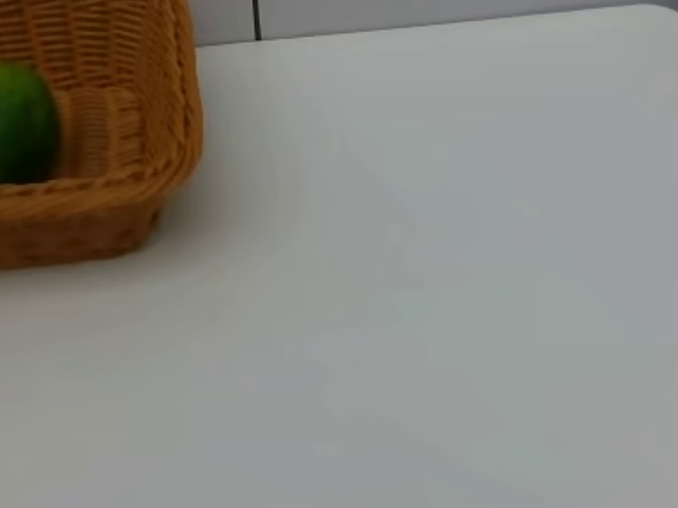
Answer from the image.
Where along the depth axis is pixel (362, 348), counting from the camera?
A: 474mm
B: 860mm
A
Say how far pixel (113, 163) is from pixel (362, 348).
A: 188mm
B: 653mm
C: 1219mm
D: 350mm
A
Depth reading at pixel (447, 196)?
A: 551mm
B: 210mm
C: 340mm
A
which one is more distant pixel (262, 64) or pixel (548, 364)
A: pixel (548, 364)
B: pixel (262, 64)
B
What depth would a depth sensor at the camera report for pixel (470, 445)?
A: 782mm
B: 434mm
B
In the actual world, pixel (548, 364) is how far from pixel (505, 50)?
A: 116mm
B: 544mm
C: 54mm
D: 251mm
D
